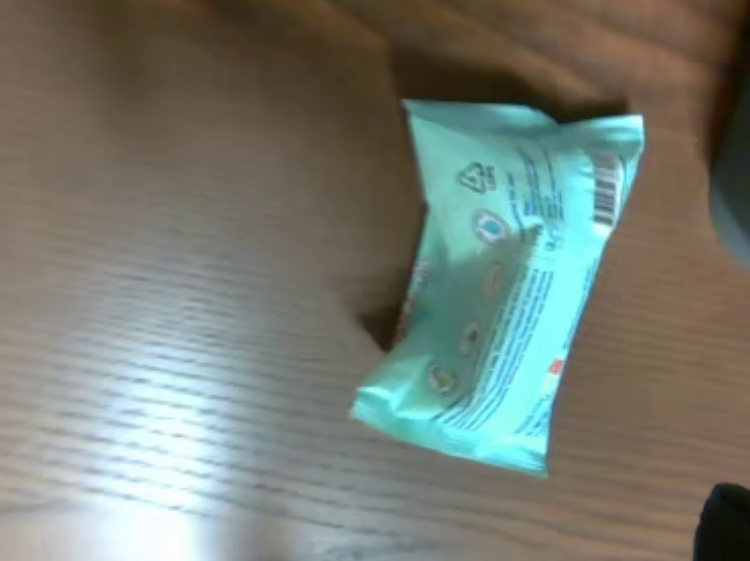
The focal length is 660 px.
### In the left-right direction, how far is the green packet near column 530, row 177 from the fingers? Answer in a sentence.
The side offset from the fingertips to the green packet near column 530, row 177 works out to 6.8 cm right.

### From the camera's perspective on the wrist, up or down to point at the green packet near column 530, row 177? Answer in a sentence.
To point straight at the green packet near column 530, row 177, the robot's hand shifts in its camera picture up.

### In the approach direction, what's the distance between the fingertips and the green packet near column 530, row 177? Answer in a sentence.
Moving straight along its axis, the tool tip reaches the level of the green packet near column 530, row 177 after 12.1 cm.

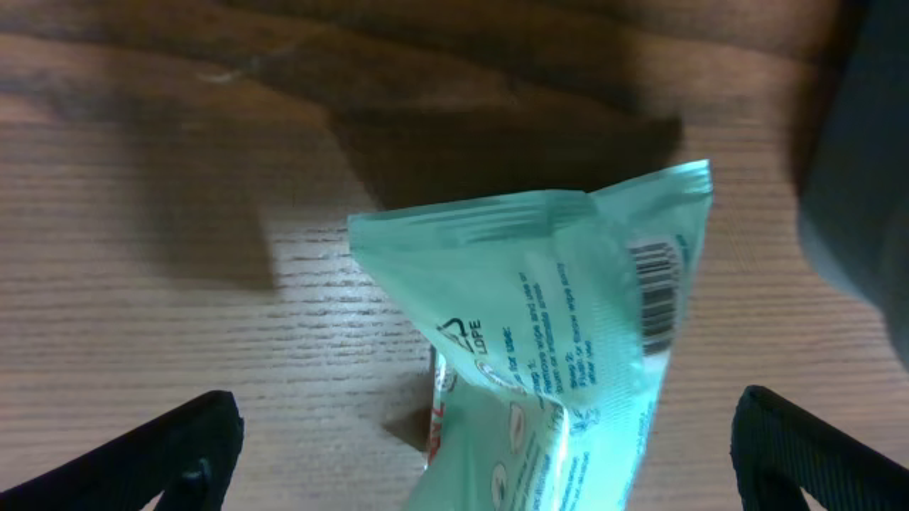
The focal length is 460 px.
### In the left-right direction, how far is the green packet near column 534, row 277 from the fingers? Answer in a sentence.
The side offset from the fingertips to the green packet near column 534, row 277 works out to 1.6 cm right.

### From the camera's perspective on the wrist, up or down to point at the green packet near column 534, row 277? Answer in a sentence.
To point straight at the green packet near column 534, row 277, the robot's hand shifts in its camera picture up.

### In the approach direction, what's the distance between the fingertips and the green packet near column 534, row 277? Answer in a sentence.
Moving straight along its axis, the tool tip reaches the level of the green packet near column 534, row 277 after 1.1 cm.

